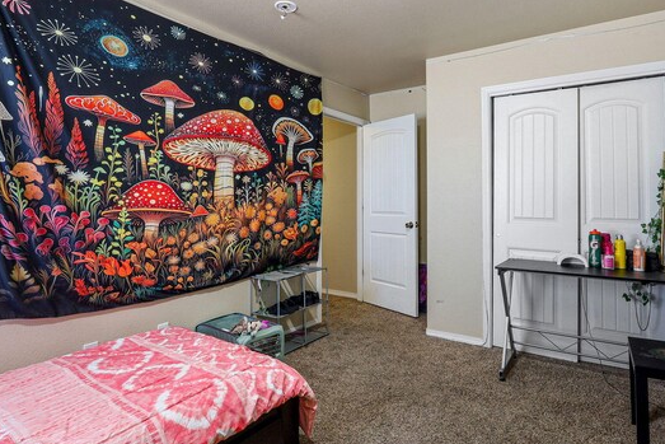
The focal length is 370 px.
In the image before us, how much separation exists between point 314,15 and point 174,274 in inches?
78.7

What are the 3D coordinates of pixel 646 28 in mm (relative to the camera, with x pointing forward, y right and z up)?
(2381, 2206, 1358)

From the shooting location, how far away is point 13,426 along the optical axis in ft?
4.63

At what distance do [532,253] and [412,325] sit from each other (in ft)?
4.51

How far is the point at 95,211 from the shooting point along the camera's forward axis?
7.17ft

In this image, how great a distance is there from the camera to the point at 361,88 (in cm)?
423

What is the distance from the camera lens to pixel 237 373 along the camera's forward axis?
1.76 metres

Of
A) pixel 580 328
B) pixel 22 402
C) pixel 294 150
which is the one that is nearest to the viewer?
pixel 22 402

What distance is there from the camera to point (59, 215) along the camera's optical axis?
205 cm

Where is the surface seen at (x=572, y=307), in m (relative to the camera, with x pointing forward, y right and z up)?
(2.79, 1.88, -0.66)

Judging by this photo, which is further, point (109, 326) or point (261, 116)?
point (261, 116)

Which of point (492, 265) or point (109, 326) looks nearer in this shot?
point (109, 326)

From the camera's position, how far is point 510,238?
301cm

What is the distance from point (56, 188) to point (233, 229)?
1.12 metres

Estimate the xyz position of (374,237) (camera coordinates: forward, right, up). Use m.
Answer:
(4.35, 0.50, -0.17)

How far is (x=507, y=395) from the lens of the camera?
232 cm

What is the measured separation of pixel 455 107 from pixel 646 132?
1405 millimetres

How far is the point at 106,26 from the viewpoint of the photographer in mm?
2213

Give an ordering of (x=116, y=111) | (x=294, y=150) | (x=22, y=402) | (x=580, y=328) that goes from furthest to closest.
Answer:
(x=294, y=150), (x=580, y=328), (x=116, y=111), (x=22, y=402)

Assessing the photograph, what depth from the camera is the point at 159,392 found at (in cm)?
159

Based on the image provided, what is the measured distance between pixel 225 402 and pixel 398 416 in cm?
105

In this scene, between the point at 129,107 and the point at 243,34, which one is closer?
the point at 129,107

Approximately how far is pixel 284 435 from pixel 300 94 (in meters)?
2.75
